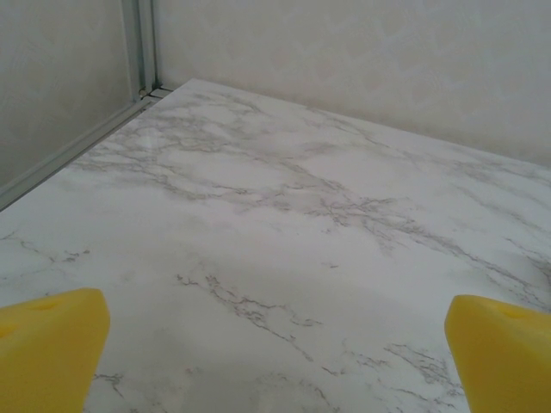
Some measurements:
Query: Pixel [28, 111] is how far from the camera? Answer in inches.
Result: 12.4 inches or so.
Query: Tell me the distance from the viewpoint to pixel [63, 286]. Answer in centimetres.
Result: Approximately 20.4 centimetres.
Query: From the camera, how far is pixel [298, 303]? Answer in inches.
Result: It's about 8.7 inches away.
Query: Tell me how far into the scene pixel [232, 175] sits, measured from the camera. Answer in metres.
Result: I'd say 0.318 metres.
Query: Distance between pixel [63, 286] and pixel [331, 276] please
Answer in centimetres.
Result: It comes to 17.4 centimetres.
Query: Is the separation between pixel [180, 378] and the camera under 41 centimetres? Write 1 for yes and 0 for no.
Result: 1
